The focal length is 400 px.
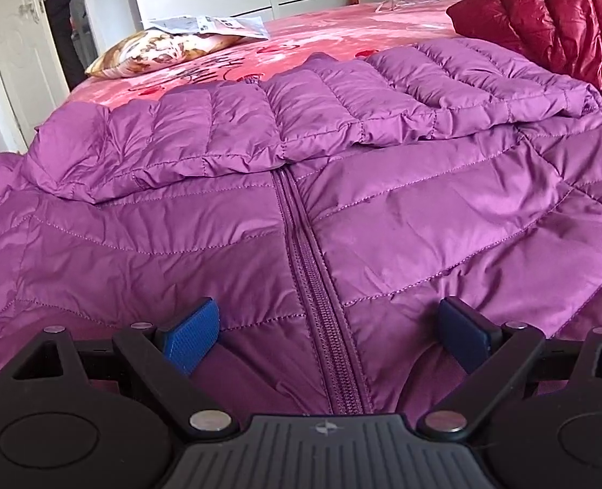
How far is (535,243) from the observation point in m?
0.17

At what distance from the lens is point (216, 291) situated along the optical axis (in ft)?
0.59

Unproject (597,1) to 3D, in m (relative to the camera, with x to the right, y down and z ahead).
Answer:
(0.332, -0.275, 0.301)

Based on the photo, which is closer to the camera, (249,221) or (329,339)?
(329,339)

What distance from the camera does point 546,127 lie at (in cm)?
23.9

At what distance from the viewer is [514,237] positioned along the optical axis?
0.597 ft

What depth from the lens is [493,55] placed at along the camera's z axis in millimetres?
318

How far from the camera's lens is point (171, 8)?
2.00 metres

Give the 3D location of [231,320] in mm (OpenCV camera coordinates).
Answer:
(-30, 32, 168)

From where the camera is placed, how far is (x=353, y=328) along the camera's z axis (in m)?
0.16

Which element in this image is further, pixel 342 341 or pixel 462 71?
pixel 462 71

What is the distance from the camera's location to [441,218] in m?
0.19

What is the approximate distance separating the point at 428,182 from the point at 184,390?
7.16 inches

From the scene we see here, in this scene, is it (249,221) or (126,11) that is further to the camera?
(126,11)

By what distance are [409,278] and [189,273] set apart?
0.346 feet

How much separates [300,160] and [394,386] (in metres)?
0.15

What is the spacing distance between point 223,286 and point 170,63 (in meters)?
0.88

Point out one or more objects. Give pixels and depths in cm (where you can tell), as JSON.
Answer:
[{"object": "pillow", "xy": [159, 52], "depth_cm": 84.4}, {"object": "pink bed", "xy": [407, 22]}, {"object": "dark red puffer jacket", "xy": [596, 22], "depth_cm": 31.3}]
